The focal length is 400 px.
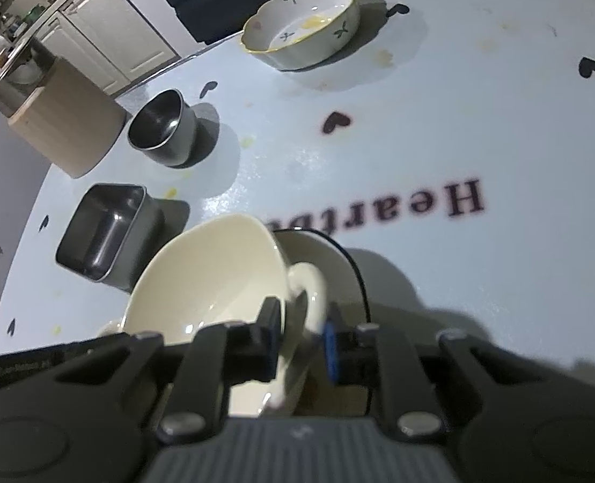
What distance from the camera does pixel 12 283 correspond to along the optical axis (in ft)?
1.760

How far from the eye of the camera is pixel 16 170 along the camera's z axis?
97.3 centimetres

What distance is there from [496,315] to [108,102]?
0.580m

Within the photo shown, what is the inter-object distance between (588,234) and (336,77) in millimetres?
269

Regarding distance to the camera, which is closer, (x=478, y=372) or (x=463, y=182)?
(x=478, y=372)

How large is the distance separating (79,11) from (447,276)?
8.194 ft

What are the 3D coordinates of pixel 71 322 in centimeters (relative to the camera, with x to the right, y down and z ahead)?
(-25.9, 9.6, 39.9)

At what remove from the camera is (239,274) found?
0.210m

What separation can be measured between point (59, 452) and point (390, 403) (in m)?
0.054

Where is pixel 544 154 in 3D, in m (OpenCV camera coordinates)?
(0.168, -0.058, 0.230)

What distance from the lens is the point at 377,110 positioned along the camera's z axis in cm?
32.0

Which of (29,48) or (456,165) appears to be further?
(29,48)

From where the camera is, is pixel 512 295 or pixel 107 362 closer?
pixel 107 362

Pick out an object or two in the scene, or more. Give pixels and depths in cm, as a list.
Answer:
- pale blue-grey desk (489,132): 25.8 cm

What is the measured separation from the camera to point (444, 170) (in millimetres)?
265

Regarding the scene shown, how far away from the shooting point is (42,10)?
199.5 cm

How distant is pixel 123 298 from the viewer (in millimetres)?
370

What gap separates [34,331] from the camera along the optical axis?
1.436ft
